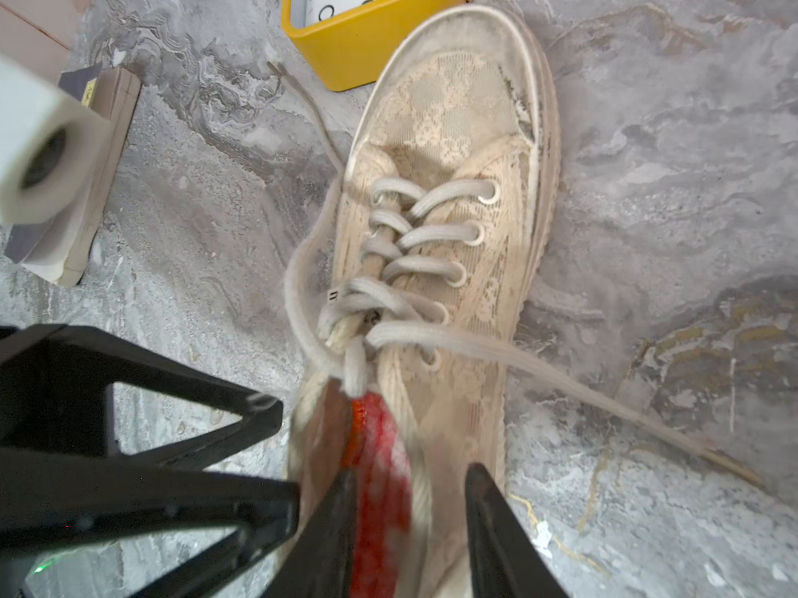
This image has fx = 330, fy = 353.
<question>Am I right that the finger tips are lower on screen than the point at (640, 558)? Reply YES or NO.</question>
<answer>NO.</answer>
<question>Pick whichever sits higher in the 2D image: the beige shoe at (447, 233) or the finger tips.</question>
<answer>The beige shoe at (447, 233) is higher in the 2D image.</answer>
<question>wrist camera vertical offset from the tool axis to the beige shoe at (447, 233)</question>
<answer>Go 5.0 centimetres up.</answer>
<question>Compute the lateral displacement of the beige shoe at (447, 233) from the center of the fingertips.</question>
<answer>About 1.2 centimetres right, I think.</answer>
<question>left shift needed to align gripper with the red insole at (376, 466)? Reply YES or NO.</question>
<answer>YES.</answer>
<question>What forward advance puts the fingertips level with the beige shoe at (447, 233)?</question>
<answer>About 6.3 centimetres along the axis.</answer>
